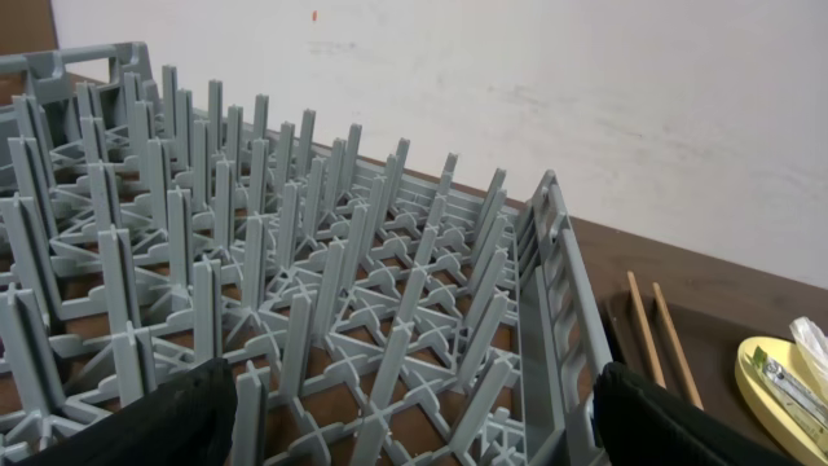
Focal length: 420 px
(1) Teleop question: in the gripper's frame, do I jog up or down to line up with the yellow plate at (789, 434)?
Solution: Down.
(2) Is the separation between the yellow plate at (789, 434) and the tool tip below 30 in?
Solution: Yep.
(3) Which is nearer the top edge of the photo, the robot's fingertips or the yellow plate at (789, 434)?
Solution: The robot's fingertips.
